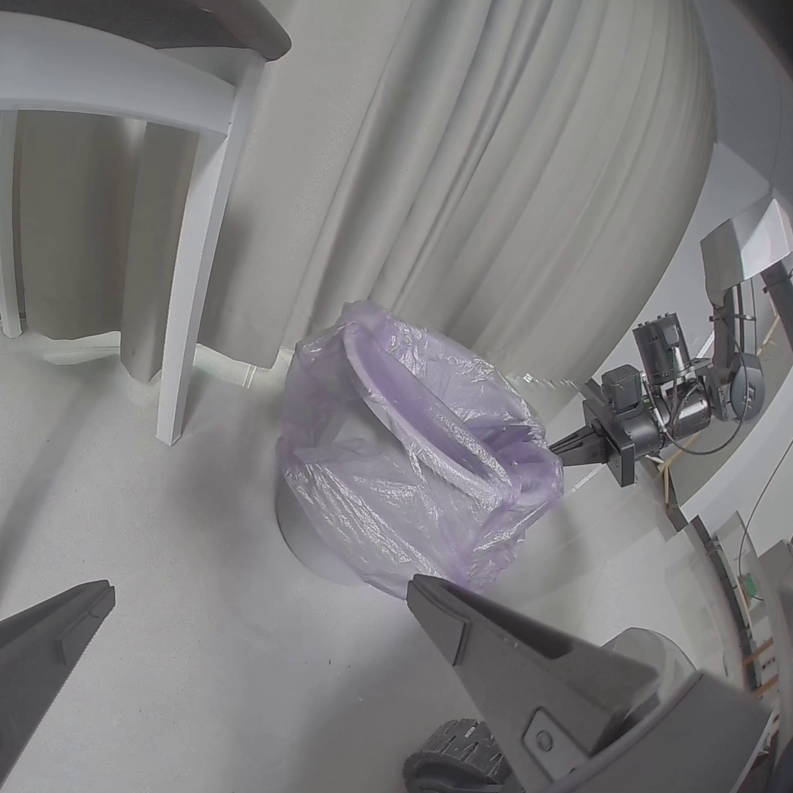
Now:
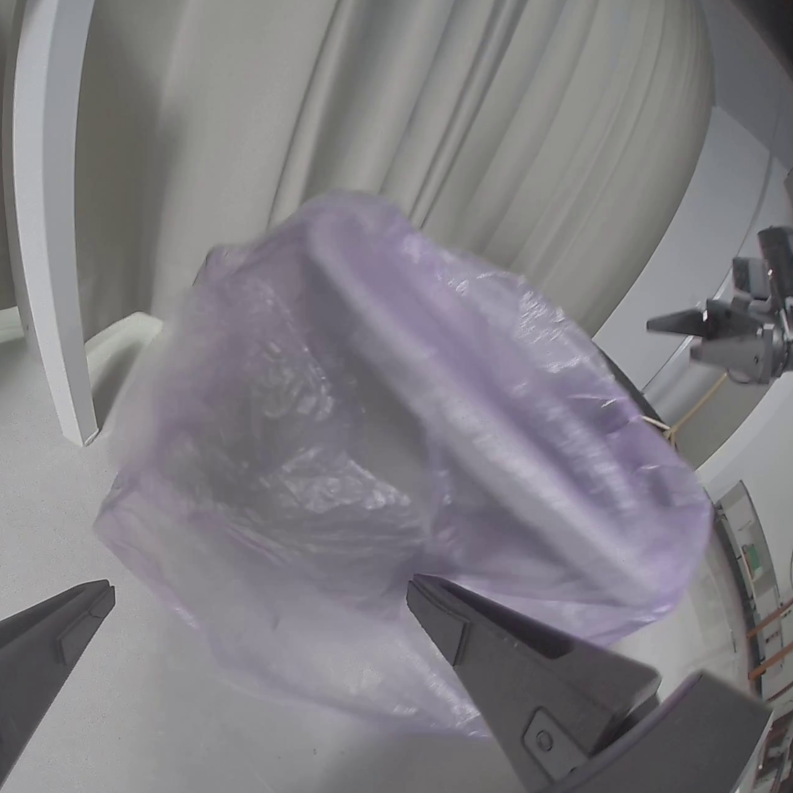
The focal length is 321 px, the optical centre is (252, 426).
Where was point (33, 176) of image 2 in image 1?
[188, 274]
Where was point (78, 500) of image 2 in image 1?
[170, 479]
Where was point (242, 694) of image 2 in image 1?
[283, 613]
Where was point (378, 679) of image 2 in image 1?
[376, 616]
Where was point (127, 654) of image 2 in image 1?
[208, 581]
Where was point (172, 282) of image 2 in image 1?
[232, 328]
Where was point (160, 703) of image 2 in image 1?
[229, 615]
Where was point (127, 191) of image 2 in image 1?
hidden
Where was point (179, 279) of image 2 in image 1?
[237, 326]
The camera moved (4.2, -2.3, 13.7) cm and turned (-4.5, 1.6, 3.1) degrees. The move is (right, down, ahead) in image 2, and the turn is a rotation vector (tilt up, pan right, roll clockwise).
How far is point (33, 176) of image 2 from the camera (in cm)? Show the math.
In image 1: (188, 274)
Lens distortion: too large to triangulate
Depth ≈ 12.0 cm
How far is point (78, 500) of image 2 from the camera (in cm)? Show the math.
In image 1: (170, 479)
Lens distortion: too large to triangulate
Depth ≈ 25.7 cm
